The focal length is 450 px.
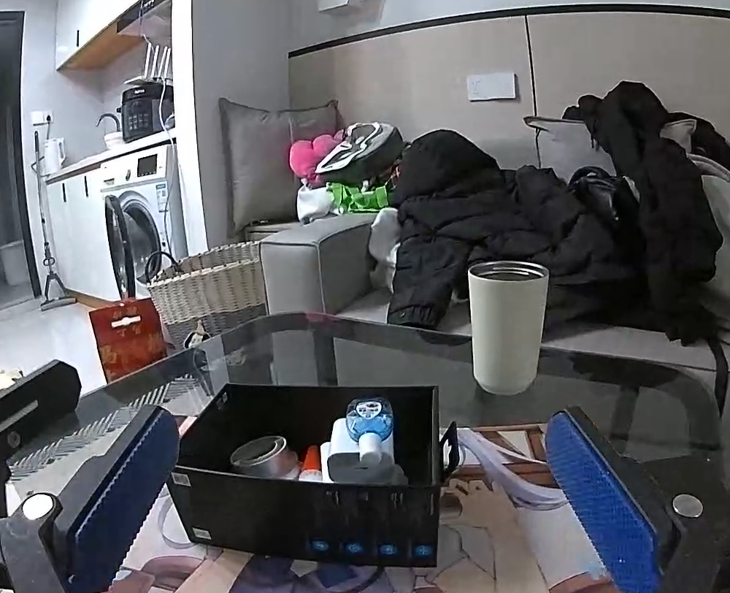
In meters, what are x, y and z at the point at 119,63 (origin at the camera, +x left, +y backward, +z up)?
(1.721, -2.481, 1.618)

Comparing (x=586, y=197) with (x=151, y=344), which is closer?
(x=586, y=197)

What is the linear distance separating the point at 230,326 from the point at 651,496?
50.38 inches

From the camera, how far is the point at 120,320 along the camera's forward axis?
1.407 meters

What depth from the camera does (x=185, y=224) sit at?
1.583 meters

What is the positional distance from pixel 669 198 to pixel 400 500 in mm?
746

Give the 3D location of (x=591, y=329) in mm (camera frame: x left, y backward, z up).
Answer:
(-437, -787, -66)

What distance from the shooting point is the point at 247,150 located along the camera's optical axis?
150.6 cm

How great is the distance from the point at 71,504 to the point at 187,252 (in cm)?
166.9

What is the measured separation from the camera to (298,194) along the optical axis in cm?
154.9

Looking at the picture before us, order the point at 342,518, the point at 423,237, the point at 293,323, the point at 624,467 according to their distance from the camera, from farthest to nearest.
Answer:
the point at 423,237
the point at 293,323
the point at 342,518
the point at 624,467

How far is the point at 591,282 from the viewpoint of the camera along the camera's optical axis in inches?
30.26

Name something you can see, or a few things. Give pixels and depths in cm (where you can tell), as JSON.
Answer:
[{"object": "metal tin", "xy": [263, 456], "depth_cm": 32.5}, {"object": "white block", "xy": [346, 449], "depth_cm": 26.8}, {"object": "black open box", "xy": [313, 518], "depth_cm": 24.0}, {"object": "orange-capped white bottle", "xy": [311, 464]}, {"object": "glass table", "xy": [598, 387]}, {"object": "white tumbler", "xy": [506, 325], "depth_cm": 42.4}]

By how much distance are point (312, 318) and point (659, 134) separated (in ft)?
3.094

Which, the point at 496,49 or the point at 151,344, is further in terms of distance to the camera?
the point at 151,344

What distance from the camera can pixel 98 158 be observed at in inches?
75.66

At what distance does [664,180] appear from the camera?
0.681m

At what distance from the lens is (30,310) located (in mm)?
2413
